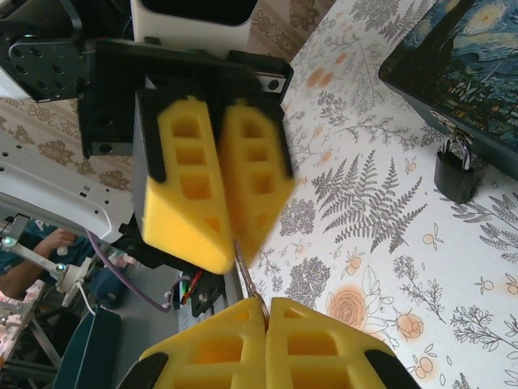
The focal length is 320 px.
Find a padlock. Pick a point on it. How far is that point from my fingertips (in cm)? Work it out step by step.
Where the fingertips would meet: pixel (265, 314), depth: about 9.3 cm
Padlock: pixel (454, 180), depth: about 22.1 cm
Forward = object depth - fingertip depth = 22.1 - 9.3 = 12.8 cm
Right of the fingertips: about 13.5 cm
Down from the fingertips: about -4.5 cm
Straight-line distance = sqrt(forward^2 + right^2 + down^2) = sqrt(12.8^2 + 13.5^2 + (-4.5)^2) = 19.1 cm
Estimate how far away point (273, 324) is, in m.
0.074
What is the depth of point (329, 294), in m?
0.292
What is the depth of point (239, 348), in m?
0.072
